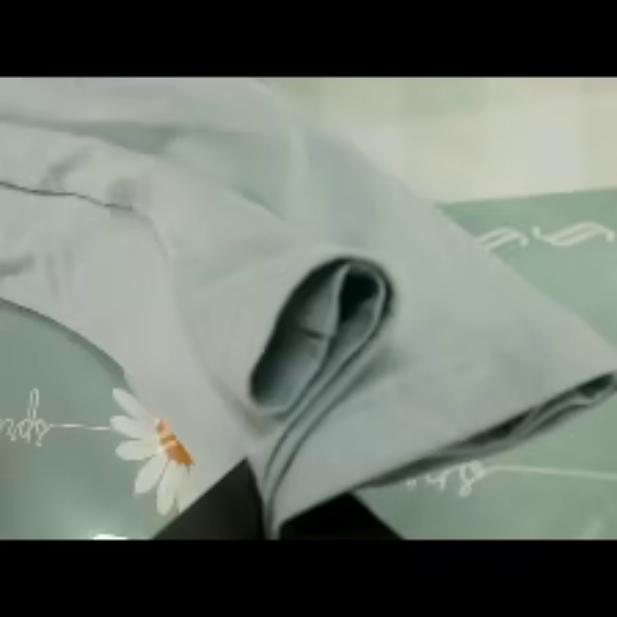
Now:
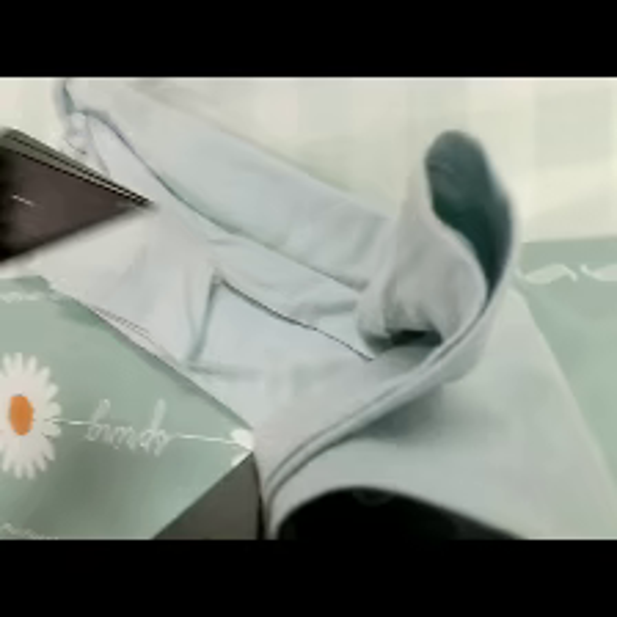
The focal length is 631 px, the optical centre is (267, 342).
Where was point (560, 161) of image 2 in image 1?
[415, 119]
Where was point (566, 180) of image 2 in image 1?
[422, 142]
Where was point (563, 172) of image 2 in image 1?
[419, 132]
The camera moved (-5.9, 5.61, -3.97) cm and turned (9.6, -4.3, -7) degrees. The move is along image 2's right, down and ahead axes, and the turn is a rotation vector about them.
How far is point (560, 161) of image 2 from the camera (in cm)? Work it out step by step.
Match in image 1: (415, 119)
Lens distortion: small
Corrected for the turn = (415, 119) rotated by (-9.6, 4.3, 7) degrees = (478, 250)
Parallax in y = 250 - 161 = 89 px
Pixels from centre = 250 - 342 = -92 px
Depth = (focal length × move down - pixels from centre × move ahead) / parallax = (631 × 5.61 - (-92) × (-3.97)) / 89 = (3539.91 - 365.24) / 89 = 3174.67 / 89 = 35.7 cm
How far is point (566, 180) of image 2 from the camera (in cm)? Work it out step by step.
Match in image 1: (422, 142)
Lens distortion: small
Corrected for the turn = (422, 142) rotated by (-9.6, 4.3, 7) degrees = (483, 273)
Parallax in y = 273 - 180 = 93 px
Pixels from centre = 273 - 342 = -69 px
Depth = (focal length × move down - pixels from centre × move ahead) / parallax = (631 × 5.61 - (-69) × (-3.97)) / 93 = (3539.91 - 273.93) / 93 = 3265.98 / 93 = 35.1 cm
